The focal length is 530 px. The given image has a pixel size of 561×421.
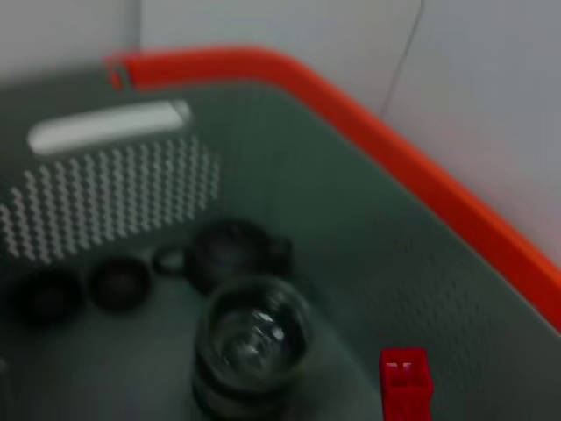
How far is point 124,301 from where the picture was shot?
43.0 centimetres

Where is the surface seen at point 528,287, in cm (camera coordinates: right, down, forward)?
(13.2, 4.0, 29.1)

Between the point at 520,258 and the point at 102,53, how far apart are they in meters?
0.547

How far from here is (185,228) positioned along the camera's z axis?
46.6cm

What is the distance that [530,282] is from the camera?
290 millimetres

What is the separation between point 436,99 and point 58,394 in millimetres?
330

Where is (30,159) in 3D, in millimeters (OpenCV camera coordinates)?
(-161, -34, 338)

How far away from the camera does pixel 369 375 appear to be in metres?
0.425

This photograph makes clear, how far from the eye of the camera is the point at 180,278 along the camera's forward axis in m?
0.464

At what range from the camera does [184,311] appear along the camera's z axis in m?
0.444

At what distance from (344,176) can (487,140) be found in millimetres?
96

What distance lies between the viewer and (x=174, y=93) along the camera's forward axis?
37.7cm

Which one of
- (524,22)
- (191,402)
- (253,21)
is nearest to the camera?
(524,22)

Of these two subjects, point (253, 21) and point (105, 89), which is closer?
point (105, 89)

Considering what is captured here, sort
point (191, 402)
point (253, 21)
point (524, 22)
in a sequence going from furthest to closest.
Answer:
point (253, 21)
point (191, 402)
point (524, 22)

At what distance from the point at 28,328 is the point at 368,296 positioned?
25.7 cm

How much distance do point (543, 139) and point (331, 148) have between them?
0.134m

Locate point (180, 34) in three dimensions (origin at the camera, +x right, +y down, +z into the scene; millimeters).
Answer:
(-117, -198, 591)

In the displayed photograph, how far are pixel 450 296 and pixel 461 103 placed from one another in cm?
12.3

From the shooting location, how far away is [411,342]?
37.6 cm

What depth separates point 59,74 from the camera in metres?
0.343

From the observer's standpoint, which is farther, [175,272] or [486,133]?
[175,272]

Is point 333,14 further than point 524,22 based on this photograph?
Yes
